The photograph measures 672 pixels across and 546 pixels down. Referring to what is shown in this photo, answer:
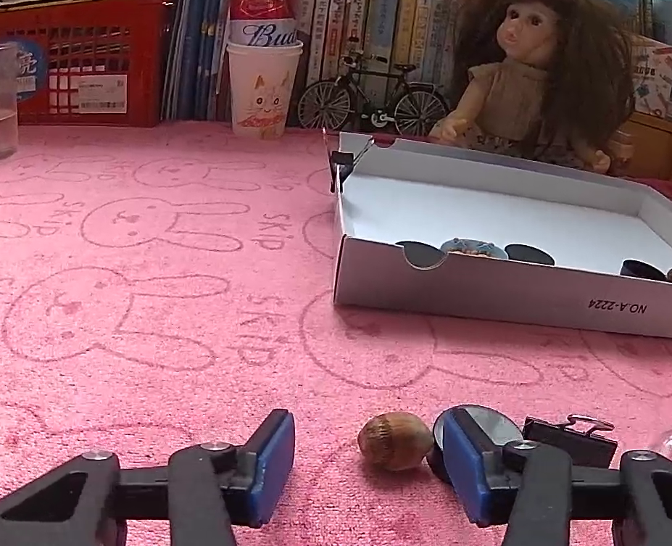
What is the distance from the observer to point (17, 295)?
235 mm

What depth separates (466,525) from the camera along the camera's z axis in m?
0.153

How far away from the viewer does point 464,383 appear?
21.8 centimetres

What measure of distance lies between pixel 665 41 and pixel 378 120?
0.411 metres

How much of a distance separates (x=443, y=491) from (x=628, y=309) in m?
0.161

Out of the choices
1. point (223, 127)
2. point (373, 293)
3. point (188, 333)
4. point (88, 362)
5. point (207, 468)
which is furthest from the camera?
point (223, 127)

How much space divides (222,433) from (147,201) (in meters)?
0.222

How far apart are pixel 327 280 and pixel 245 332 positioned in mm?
64

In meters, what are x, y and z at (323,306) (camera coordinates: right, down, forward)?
(-0.006, 0.016, 0.259)

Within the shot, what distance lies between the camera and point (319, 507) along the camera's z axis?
0.155 meters

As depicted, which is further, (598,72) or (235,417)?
(598,72)

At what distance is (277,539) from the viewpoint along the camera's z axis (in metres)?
0.142

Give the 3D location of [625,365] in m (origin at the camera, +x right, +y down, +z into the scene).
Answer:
(0.144, 0.046, 0.240)

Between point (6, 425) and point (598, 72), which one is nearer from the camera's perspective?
point (6, 425)

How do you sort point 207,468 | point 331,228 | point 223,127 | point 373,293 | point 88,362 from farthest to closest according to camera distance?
point 223,127 → point 331,228 → point 373,293 → point 88,362 → point 207,468

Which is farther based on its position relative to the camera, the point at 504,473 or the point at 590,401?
the point at 590,401

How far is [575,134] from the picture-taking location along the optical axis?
49.3 cm

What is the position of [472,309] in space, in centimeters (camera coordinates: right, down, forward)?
(6.6, 1.8, 25.9)

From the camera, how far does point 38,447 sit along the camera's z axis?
15.6 centimetres

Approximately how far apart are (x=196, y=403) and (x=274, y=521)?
58mm

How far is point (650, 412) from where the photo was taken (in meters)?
0.209

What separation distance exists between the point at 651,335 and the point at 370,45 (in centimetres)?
46.1

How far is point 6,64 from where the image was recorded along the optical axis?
393mm
